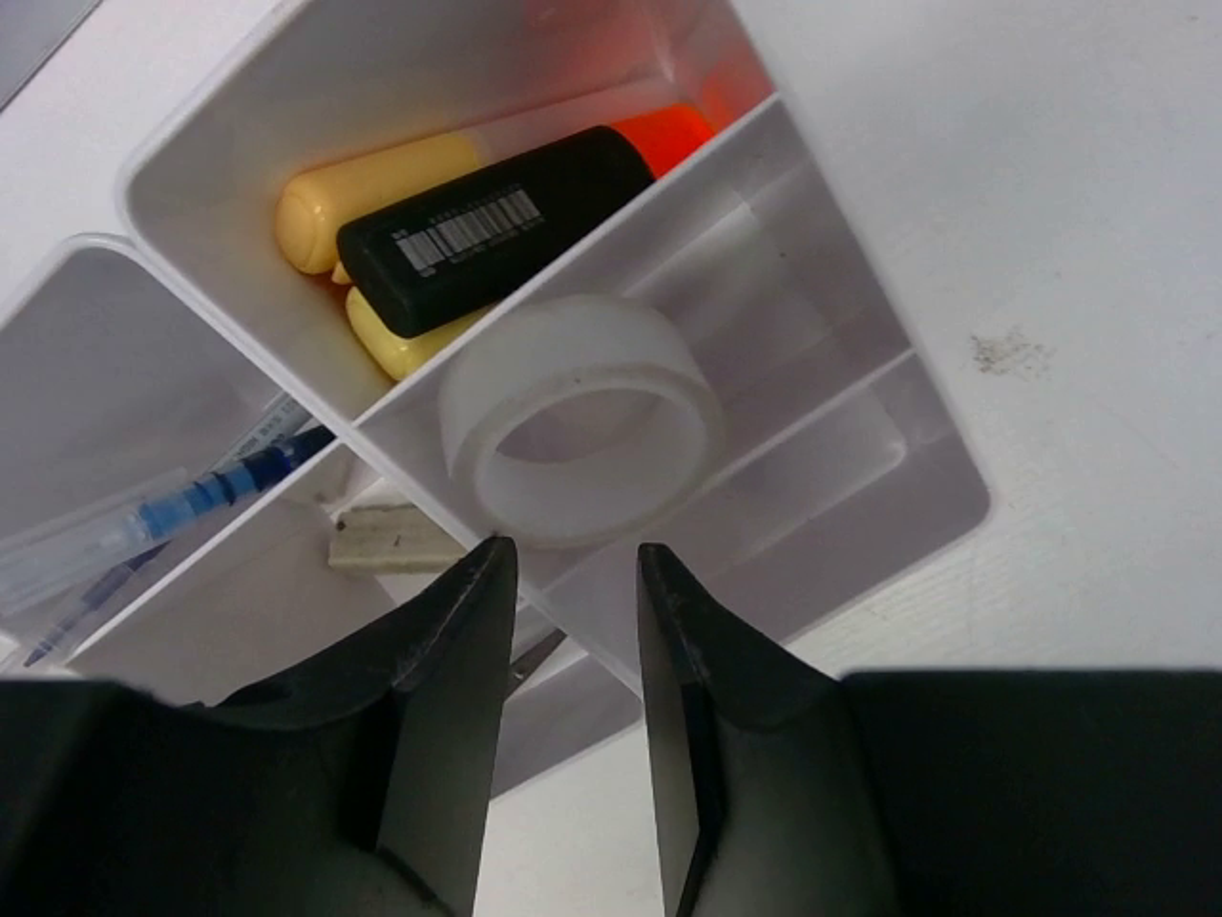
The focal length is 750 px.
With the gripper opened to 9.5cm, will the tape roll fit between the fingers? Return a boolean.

true

